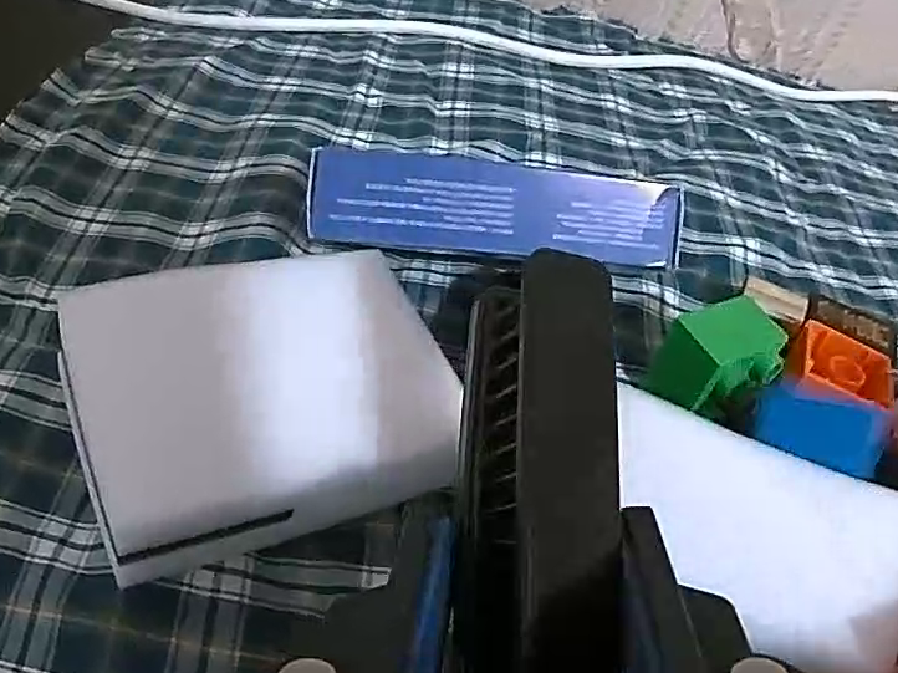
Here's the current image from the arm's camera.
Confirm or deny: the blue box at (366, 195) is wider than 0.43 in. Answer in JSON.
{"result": true}
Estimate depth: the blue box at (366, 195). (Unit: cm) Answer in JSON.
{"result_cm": 19.1}
